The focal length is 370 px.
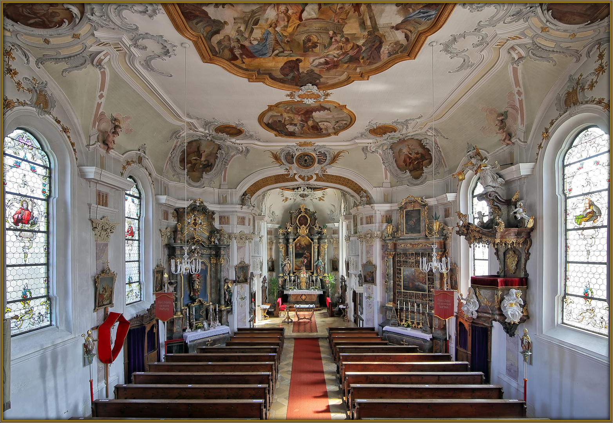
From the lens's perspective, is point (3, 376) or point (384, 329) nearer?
point (3, 376)

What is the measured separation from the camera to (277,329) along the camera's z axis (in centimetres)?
1691

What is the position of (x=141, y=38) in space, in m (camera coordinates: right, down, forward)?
(-3.64, -3.80, 8.12)

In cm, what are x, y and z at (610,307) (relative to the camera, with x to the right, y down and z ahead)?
(511, 161, 621)

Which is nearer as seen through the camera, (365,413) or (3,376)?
(3,376)

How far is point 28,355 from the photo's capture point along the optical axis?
7441mm

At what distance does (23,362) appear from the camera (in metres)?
7.29

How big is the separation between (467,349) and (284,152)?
36.0 ft

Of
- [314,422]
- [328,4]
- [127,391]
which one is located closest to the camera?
[314,422]

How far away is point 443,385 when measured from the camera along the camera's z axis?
8.80 metres

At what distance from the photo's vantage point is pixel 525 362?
8.80m

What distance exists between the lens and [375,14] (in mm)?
7480

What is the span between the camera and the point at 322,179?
18641 millimetres

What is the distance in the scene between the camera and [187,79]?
1025 centimetres

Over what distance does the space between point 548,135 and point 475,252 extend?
5419 millimetres

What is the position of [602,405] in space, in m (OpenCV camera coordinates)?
(5.59, 3.67, 6.97)

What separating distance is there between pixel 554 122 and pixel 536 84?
43.9 inches

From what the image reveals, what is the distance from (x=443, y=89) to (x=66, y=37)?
954 centimetres

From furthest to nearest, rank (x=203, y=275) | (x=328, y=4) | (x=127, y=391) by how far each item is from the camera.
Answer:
(x=203, y=275) → (x=127, y=391) → (x=328, y=4)

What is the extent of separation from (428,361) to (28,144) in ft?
40.1

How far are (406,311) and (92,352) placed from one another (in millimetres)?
12494

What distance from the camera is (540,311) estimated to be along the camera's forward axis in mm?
9039
